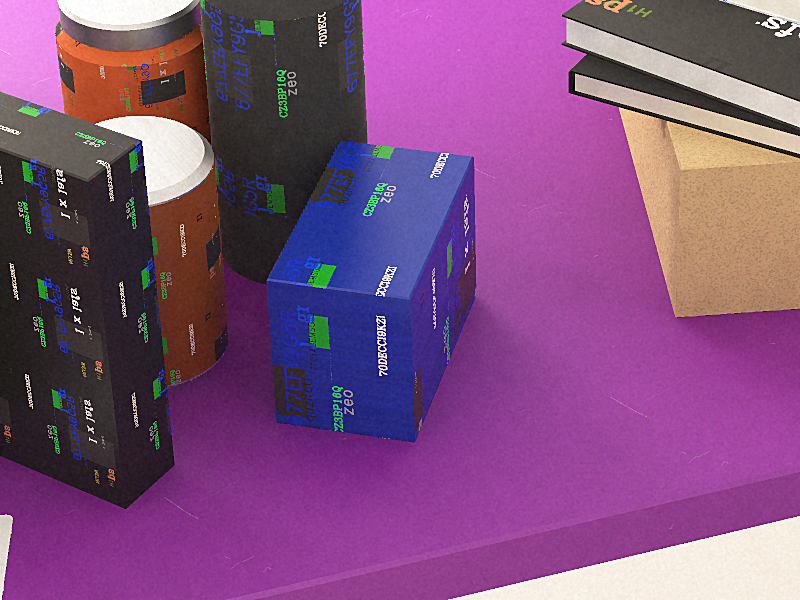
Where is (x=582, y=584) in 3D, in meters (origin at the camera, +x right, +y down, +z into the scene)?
(0.157, 0.245, 2.383)

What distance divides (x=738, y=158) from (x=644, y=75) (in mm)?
69

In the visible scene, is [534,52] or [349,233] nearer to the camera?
[349,233]

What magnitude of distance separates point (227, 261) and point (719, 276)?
0.24 meters

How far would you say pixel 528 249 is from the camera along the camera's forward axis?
1.38 meters

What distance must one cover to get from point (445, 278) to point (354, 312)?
68 mm

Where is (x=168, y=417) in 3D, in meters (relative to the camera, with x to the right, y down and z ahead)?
(-0.103, 0.052, 1.228)

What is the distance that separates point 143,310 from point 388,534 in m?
0.14

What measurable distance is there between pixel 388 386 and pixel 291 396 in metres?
0.05

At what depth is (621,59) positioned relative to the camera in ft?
4.35

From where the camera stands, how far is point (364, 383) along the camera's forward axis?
4.069 ft

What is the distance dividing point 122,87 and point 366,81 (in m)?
0.22

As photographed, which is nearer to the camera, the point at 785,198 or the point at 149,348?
the point at 149,348

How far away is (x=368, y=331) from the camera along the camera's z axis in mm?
1222

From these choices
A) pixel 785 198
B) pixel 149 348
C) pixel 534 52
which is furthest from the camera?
pixel 534 52

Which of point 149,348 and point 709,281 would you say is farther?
point 709,281

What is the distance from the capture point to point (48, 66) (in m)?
1.53

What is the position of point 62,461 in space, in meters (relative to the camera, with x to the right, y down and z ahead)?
(-0.150, 0.072, 1.229)

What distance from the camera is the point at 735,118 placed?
1.29m

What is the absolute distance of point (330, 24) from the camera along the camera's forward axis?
4.195 feet

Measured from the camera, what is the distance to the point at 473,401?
1.28 meters

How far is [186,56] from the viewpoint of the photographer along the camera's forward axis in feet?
4.34

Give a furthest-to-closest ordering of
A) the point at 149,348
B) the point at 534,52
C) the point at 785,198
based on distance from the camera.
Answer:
the point at 534,52
the point at 785,198
the point at 149,348
